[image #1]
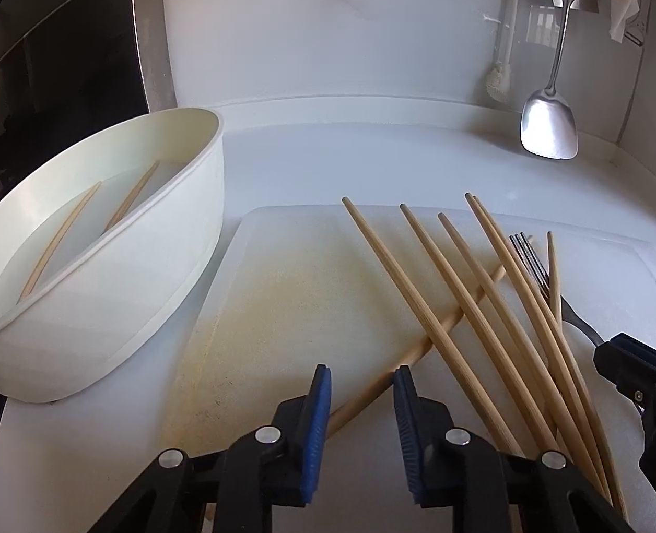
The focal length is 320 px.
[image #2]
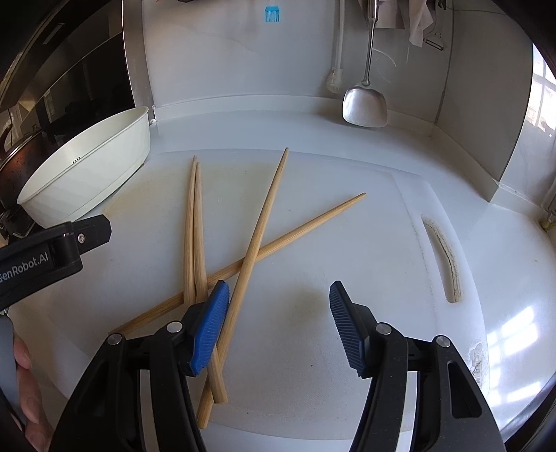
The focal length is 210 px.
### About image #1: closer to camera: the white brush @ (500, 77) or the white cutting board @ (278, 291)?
Looks like the white cutting board.

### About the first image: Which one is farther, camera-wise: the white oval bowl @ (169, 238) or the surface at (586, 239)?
My answer is the surface at (586, 239).

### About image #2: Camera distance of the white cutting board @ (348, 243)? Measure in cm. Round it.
It's 16 cm away.

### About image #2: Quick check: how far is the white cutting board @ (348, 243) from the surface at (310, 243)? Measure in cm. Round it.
They're about 3 cm apart.

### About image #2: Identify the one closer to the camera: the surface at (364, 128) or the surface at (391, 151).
Going with the surface at (391, 151).

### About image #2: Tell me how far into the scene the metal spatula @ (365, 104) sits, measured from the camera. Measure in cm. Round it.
Close to 34 cm.

